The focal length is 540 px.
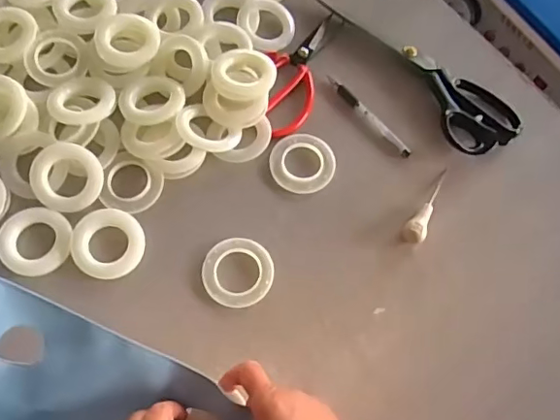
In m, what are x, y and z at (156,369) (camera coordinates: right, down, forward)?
(-0.105, 0.136, 0.463)

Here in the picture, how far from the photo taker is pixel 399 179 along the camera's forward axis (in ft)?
1.940

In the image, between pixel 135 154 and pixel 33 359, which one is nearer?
pixel 33 359

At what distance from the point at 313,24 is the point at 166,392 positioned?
1.486 feet

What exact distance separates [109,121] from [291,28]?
0.247 metres

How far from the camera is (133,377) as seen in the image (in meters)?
0.463

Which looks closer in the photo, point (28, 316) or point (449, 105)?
point (28, 316)

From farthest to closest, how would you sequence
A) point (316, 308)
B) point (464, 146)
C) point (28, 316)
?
point (464, 146), point (316, 308), point (28, 316)

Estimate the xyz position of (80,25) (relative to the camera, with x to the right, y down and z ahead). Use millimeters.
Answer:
(-235, -217, 635)

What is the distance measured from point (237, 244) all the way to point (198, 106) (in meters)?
0.161

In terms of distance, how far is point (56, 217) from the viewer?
0.548 meters

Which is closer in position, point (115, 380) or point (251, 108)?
point (115, 380)

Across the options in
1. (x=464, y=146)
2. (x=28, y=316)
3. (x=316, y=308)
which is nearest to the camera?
(x=28, y=316)

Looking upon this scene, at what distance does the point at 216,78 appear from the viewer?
59.0 centimetres

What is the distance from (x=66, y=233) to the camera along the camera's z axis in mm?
544

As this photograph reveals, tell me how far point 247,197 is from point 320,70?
0.589 ft

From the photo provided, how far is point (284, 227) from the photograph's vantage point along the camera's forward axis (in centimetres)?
57.0

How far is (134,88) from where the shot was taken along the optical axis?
23.31 inches

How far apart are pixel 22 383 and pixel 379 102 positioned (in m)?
0.460

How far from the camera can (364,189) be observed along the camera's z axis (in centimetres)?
58.6

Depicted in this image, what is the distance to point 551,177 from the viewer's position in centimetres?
58.4

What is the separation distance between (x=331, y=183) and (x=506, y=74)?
26.2cm

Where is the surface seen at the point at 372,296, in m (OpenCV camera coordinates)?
(0.093, 0.087, 0.544)
